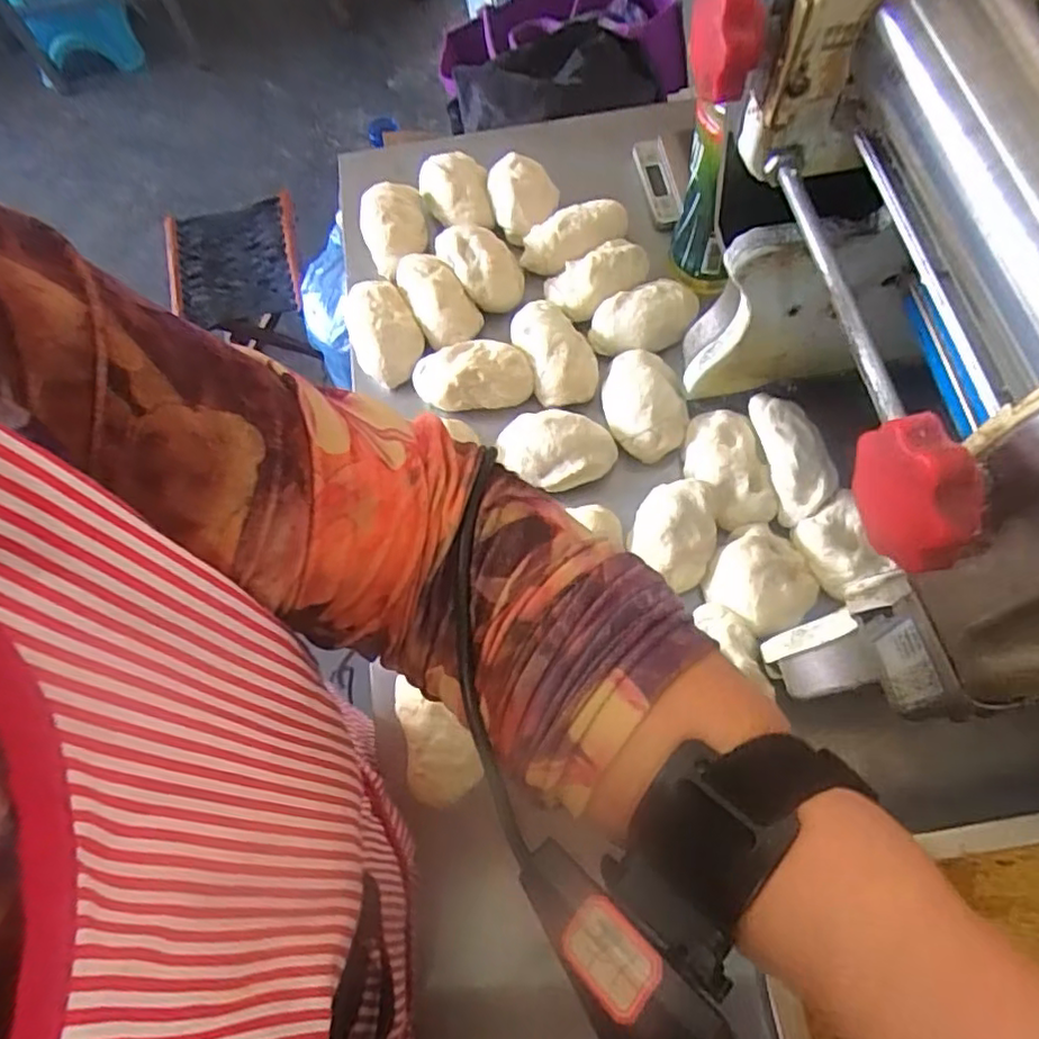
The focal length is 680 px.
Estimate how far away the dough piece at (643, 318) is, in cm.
57.4
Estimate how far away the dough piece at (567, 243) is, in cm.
60.9
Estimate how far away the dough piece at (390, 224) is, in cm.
62.7
